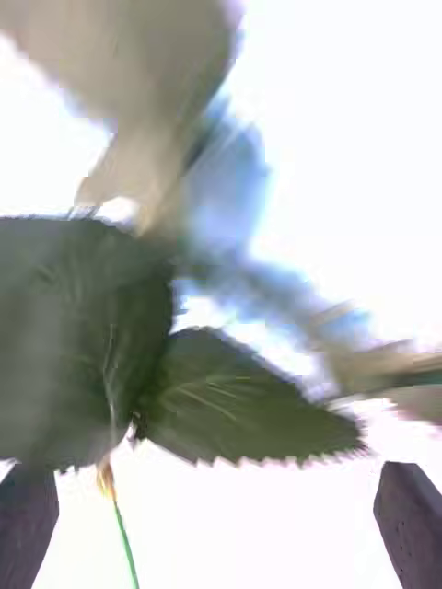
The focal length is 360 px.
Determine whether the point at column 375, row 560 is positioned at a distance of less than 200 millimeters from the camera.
nope
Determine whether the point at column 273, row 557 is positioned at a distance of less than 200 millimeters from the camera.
nope
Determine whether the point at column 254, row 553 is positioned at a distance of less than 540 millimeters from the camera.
yep
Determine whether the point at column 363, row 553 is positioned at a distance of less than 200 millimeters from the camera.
nope
